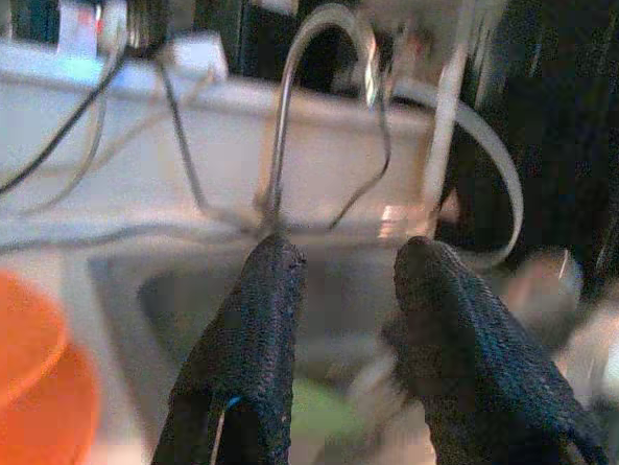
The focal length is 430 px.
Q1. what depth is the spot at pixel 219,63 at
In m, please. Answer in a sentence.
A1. The distance between the lens and the spot at pixel 219,63 is 0.536 meters.

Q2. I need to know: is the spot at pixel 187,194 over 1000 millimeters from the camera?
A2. No.

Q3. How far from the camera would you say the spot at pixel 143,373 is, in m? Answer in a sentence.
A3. Measured from the camera, the spot at pixel 143,373 is 0.308 meters away.

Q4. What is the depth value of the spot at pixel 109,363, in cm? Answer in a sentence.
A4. The estimated depth of the spot at pixel 109,363 from the camera is 31.7 centimeters.

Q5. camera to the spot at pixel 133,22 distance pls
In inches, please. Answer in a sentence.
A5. The spot at pixel 133,22 appears at a camera distance of 20.0 inches.

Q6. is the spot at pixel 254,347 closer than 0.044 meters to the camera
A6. No.

